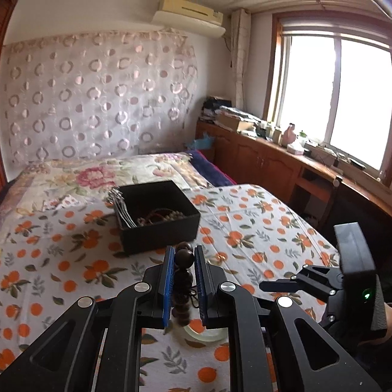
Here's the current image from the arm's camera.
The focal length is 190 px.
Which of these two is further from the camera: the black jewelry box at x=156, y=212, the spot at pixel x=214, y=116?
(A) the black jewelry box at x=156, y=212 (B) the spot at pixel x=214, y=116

(B)

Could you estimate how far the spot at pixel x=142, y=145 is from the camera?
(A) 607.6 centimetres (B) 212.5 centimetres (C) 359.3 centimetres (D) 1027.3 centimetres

(B)

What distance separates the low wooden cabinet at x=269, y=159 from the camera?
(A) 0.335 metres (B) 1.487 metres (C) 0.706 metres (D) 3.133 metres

(B)

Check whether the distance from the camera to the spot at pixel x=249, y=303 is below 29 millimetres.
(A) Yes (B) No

(B)

